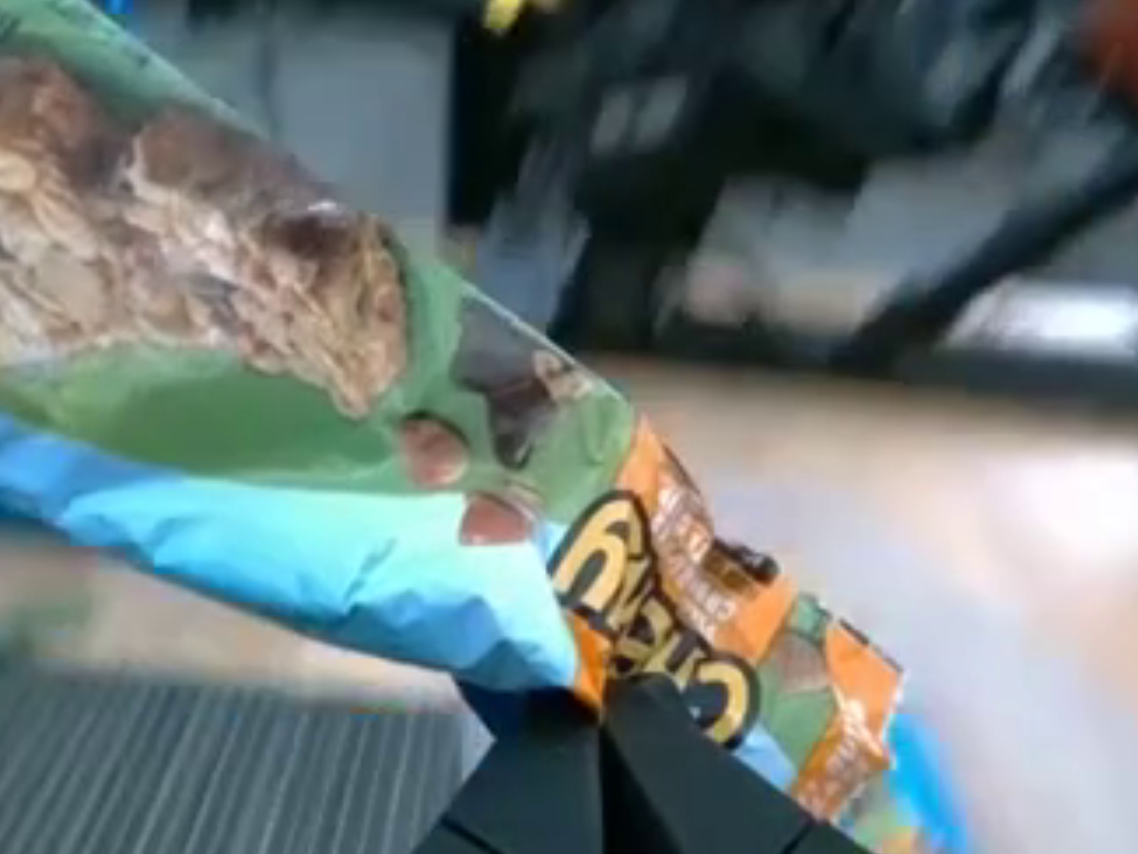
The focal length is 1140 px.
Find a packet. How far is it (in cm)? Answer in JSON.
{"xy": [54, 211], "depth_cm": 9.7}
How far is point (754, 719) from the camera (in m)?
0.116
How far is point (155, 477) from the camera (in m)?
0.097
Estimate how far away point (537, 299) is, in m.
0.659
